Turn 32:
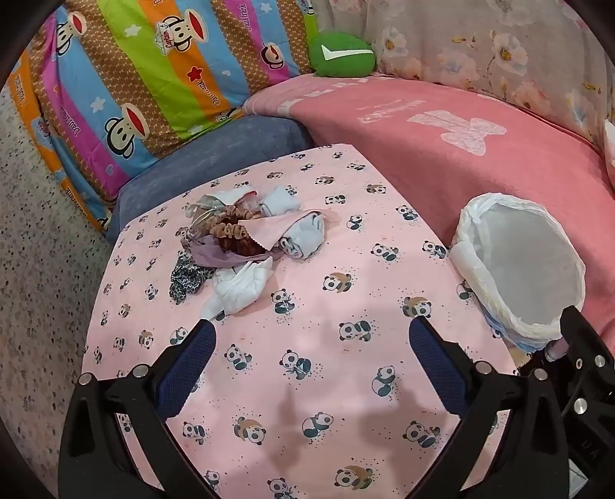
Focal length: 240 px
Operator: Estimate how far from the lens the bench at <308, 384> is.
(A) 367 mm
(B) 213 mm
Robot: (B) 213 mm
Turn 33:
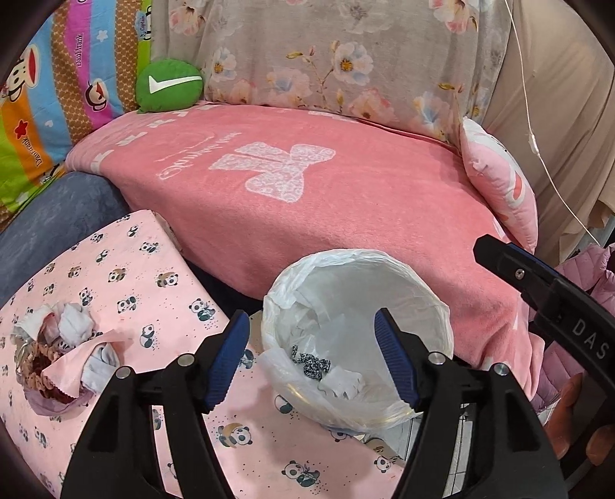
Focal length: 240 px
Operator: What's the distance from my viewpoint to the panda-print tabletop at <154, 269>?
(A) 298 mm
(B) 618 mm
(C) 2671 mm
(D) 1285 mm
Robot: (A) 298 mm
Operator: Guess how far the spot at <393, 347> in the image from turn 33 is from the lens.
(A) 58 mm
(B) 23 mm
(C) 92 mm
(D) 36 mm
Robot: (C) 92 mm
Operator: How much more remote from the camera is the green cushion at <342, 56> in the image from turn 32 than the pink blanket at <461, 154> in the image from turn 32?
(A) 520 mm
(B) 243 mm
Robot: (A) 520 mm
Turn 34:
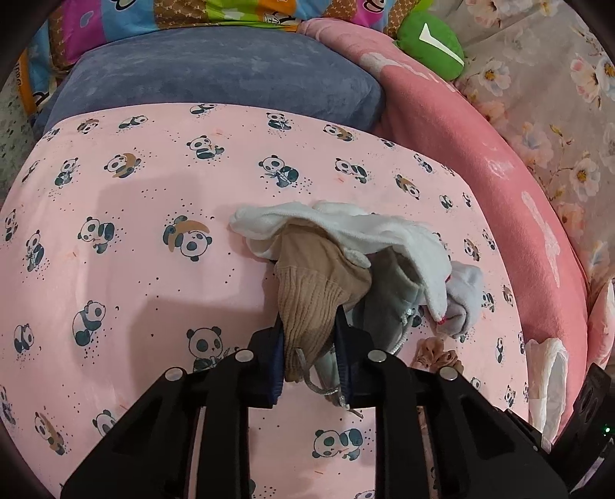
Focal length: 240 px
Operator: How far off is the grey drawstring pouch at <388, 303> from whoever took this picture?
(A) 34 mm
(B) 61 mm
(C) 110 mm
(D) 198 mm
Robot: (C) 110 mm
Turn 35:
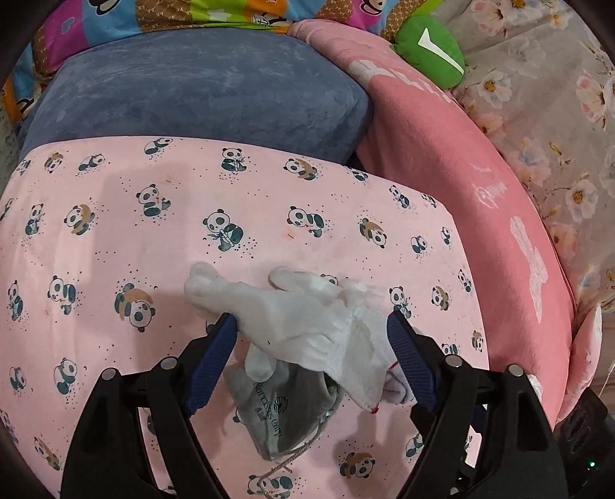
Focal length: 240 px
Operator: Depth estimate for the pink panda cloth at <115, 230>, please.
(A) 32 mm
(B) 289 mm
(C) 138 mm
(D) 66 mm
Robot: (C) 138 mm
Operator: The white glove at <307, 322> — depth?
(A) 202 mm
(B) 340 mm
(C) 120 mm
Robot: (C) 120 mm
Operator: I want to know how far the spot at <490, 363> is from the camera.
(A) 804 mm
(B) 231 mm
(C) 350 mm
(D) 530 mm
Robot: (C) 350 mm
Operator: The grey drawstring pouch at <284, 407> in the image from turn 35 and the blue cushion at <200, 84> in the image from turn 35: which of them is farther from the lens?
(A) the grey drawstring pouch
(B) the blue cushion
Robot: (B) the blue cushion
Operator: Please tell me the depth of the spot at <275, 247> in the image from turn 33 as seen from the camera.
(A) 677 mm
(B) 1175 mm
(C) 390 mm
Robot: (C) 390 mm
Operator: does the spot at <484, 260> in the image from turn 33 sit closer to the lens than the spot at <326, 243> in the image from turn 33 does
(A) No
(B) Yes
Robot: (B) Yes
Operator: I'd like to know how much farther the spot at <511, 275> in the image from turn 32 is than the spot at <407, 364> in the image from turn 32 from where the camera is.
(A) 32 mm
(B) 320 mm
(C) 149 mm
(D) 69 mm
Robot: (C) 149 mm
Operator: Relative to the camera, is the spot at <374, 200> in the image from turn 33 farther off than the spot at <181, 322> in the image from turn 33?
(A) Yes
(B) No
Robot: (A) Yes
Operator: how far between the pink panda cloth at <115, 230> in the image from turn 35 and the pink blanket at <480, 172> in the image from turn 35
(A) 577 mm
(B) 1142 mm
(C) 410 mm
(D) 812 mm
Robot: (A) 577 mm
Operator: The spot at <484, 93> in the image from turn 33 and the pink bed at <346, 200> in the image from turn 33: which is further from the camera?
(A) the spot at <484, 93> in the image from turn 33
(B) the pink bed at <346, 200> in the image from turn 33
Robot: (A) the spot at <484, 93> in the image from turn 33
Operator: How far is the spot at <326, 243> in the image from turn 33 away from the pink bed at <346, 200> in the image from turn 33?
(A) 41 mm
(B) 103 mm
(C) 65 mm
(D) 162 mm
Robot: (B) 103 mm
